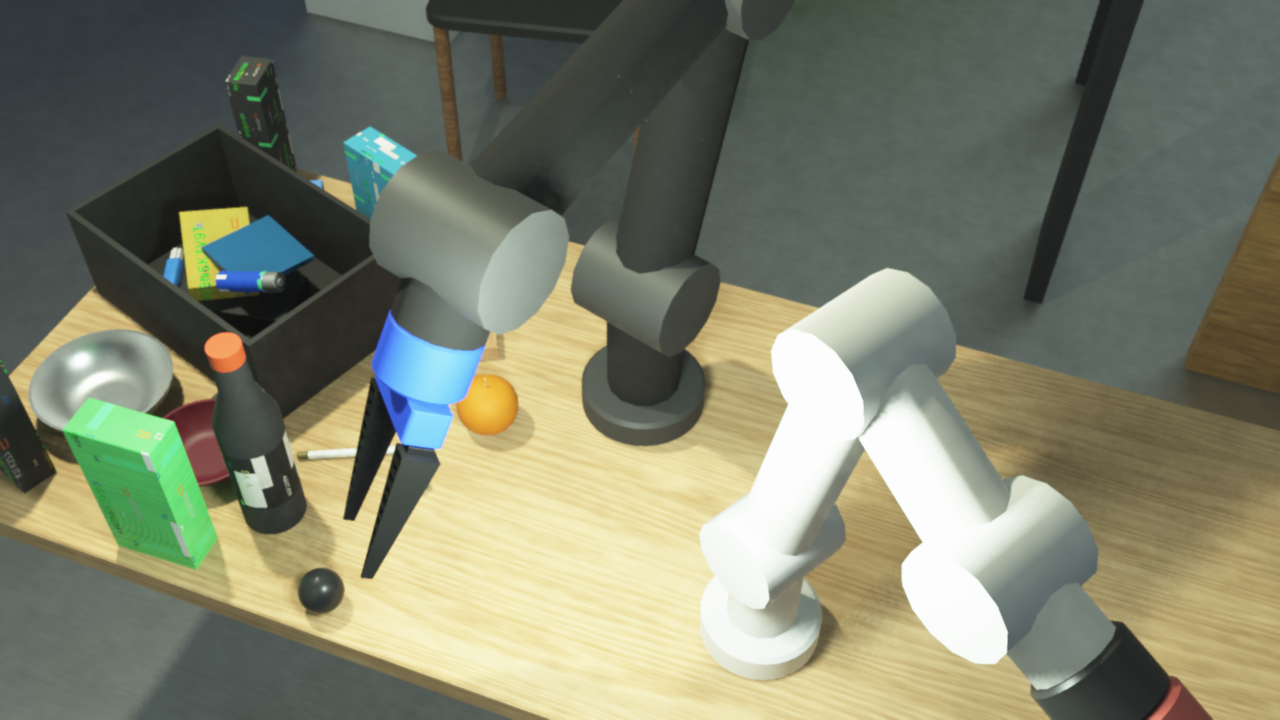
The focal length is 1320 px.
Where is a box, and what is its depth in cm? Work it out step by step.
Position in the image: (260, 108)
Edges: (235, 122), (283, 111)
Span in the image = sqrt((283 - 235)^2 + (122 - 111)^2) = 49 px
Physical span ≈ 5.5 cm
Depth = focal length * physical span / span in the image = 1320 * 5.5 / 49 = 148.2 cm
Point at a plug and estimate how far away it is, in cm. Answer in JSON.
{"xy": [174, 266], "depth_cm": 143.1}
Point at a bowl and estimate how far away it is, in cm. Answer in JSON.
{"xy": [101, 375], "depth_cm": 138.0}
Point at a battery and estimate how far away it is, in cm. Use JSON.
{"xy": [250, 281], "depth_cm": 133.3}
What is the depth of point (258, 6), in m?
3.250
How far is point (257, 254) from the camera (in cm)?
139.2
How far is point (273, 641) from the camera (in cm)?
204.7
